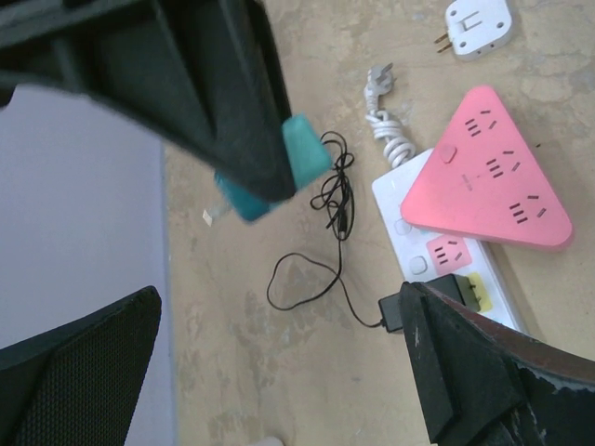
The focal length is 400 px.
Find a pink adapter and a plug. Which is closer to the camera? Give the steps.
Pink adapter: at (480, 195), depth: about 32.8 cm
Plug: at (477, 19), depth: about 39.6 cm
Depths: 32.8 < 39.6
Answer: pink adapter
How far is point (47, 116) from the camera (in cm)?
62.6
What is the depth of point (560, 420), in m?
0.06
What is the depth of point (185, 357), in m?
0.62
